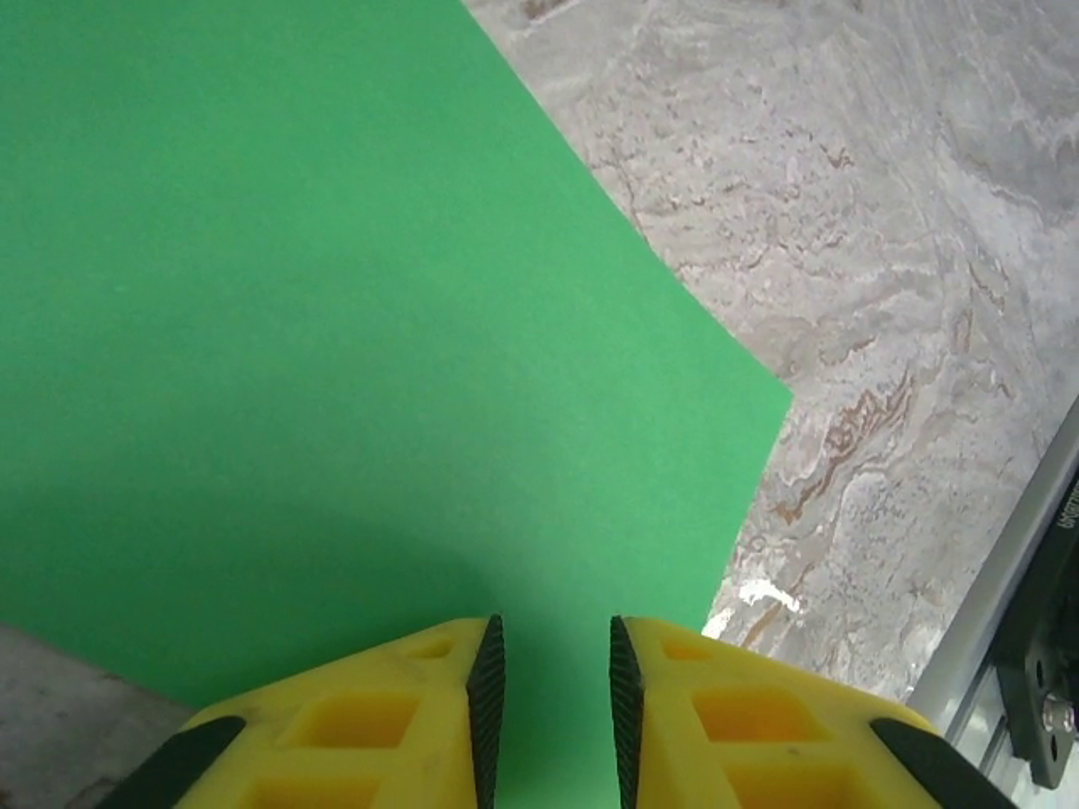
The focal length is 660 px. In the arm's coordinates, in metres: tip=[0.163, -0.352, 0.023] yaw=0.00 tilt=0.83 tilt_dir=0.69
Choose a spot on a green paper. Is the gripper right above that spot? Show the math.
Green paper: at (354, 378)
Spot straight below the gripper: (511, 636)
Gap right in the picture ≈ -0.025 m
Gap up in the picture ≈ 0.038 m
Picture right, in the arm's axes = (cos(yaw), sin(yaw)) = (cos(0.00), sin(0.00)) = (1.000, 0.000)
Picture up, in the arm's axes = (-sin(yaw), cos(yaw)) = (0.000, 1.000)
Move = gap right × picture right + gap up × picture up = -0.025 × (1.000, 0.000) + 0.038 × (0.000, 1.000) = (-0.025, 0.038) m
Target = tip + move = (0.163, -0.352) + (-0.025, 0.038) = (0.138, -0.314) m
Distance to move = √((-0.025)² + 0.038²) = 0.045 m
Lined up (within 0.02 m)? 0.045 ≥ 0.02, so no
